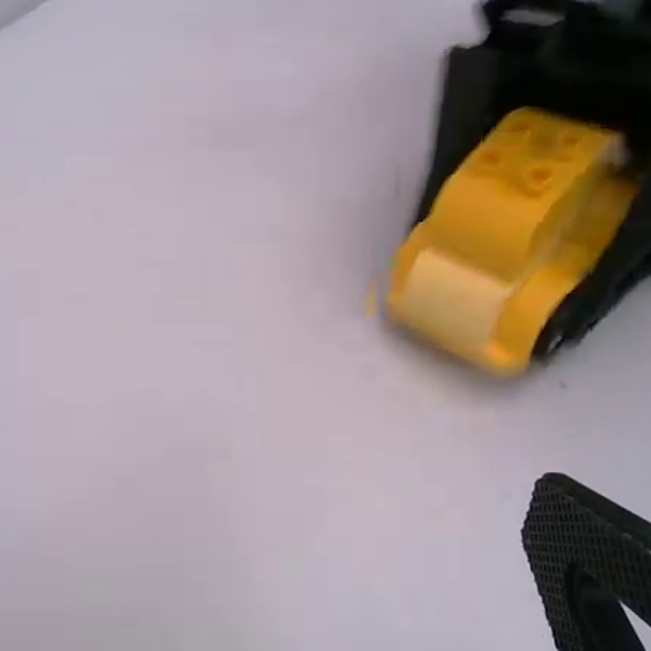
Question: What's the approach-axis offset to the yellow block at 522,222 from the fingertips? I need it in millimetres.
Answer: Around 93 mm forward.

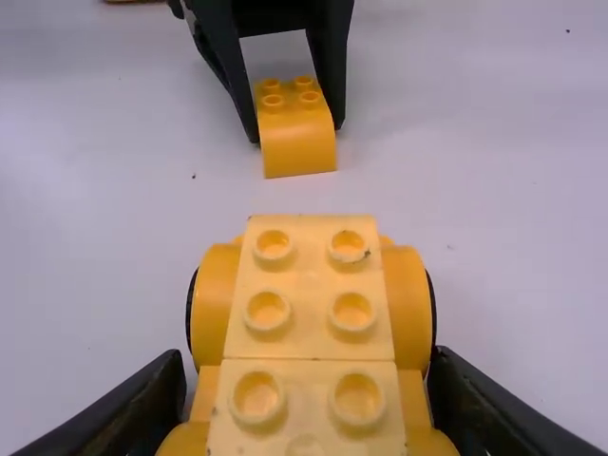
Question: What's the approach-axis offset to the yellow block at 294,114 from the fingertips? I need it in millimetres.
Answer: Around 96 mm forward.

